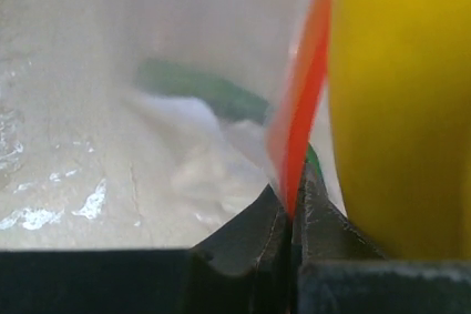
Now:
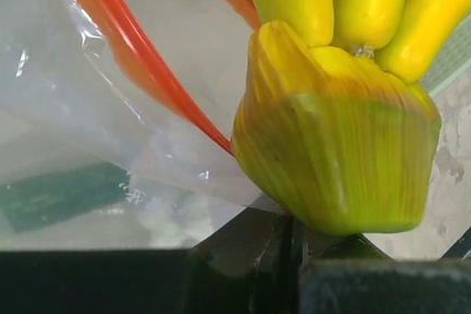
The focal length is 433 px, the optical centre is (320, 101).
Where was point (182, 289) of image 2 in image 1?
on the gripper
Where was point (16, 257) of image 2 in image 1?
on the gripper
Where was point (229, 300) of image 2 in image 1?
on the gripper
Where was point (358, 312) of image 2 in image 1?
on the gripper
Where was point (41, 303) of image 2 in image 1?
on the gripper
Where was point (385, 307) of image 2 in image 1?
on the gripper
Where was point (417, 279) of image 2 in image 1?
on the gripper
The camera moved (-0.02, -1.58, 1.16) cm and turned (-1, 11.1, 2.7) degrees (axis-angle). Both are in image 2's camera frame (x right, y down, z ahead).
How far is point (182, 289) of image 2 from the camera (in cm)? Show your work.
In image 1: it moves with the camera, so can't triangulate
Depth ≈ 3.3 cm
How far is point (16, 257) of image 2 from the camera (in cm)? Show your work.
In image 1: it moves with the camera, so can't triangulate
Depth ≈ 3.3 cm
